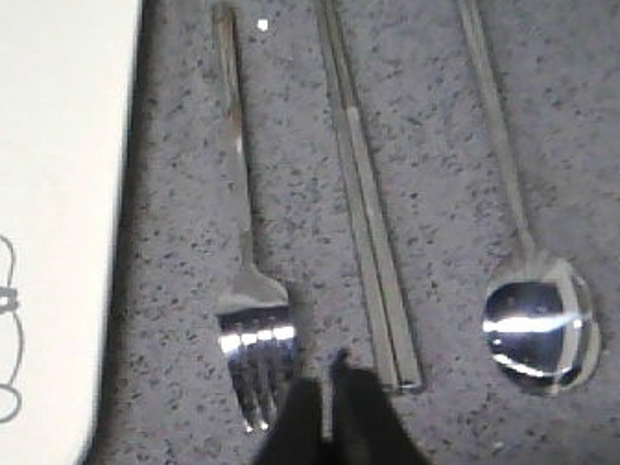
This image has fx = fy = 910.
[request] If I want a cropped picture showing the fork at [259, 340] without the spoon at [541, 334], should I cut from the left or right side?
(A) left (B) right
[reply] B
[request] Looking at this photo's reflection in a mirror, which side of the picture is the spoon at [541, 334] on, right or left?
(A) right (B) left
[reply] B
